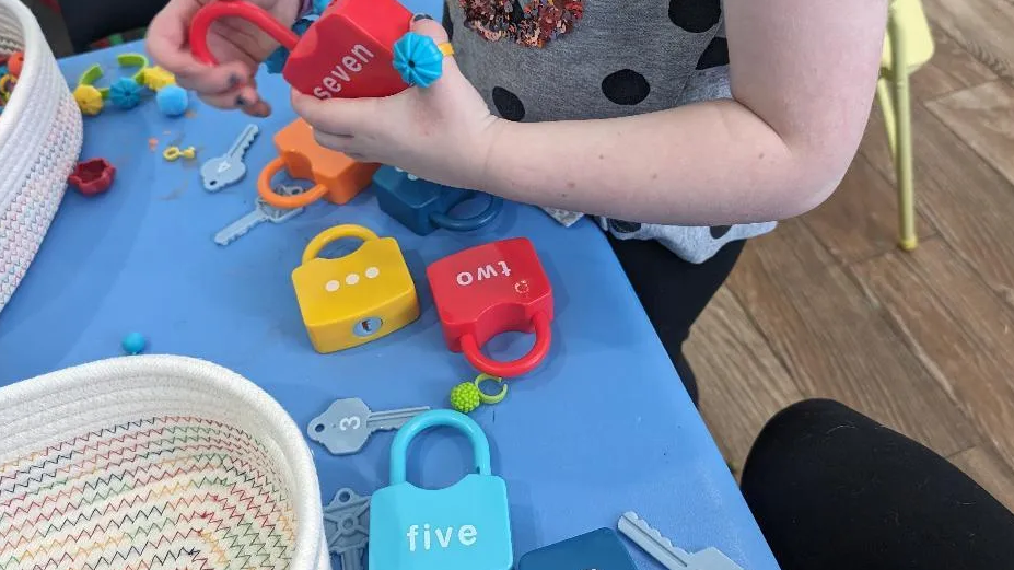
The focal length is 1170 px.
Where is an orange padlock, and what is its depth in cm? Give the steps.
Pixel: (312, 167)
Endpoints: (266, 164), (370, 181)
Apparent span = √((370 − 266)² + (181 − 164)²) = 105 px
Actual span ≈ 6.2 cm
Depth = focal length × actual span ÷ apparent span = 1170 × 6.2 ÷ 105 = 69.1 cm
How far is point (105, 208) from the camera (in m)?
0.700
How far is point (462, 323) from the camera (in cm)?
59.4
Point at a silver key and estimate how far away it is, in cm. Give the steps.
Pixel: (354, 423)
Endpoints: (306, 433), (428, 408)
Apparent span = √((428 − 306)² + (433 − 408)²) = 125 px
Actual span ≈ 6.1 cm
Depth = focal length × actual span ÷ apparent span = 1170 × 6.1 ÷ 125 = 57.1 cm
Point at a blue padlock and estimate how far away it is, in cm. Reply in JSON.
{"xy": [439, 527], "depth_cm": 52.9}
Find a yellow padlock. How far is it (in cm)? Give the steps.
Pixel: (353, 290)
Endpoints: (302, 314), (407, 266)
Apparent span = √((407 − 302)² + (314 − 266)²) = 115 px
Actual span ≈ 6.1 cm
Depth = focal length × actual span ÷ apparent span = 1170 × 6.1 ÷ 115 = 62.1 cm
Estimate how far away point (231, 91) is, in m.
0.656
